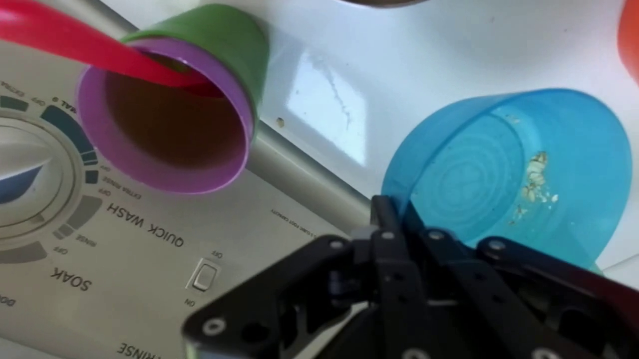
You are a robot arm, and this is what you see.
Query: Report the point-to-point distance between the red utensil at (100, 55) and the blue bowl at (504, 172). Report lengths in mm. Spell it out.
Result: one hundred eighty-nine millimetres
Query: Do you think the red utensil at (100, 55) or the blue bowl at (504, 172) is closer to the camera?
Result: the red utensil
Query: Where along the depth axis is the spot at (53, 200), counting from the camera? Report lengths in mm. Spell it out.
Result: one hundred ninety-eight millimetres
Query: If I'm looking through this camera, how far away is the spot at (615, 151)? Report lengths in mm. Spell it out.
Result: one hundred sixty-four millimetres
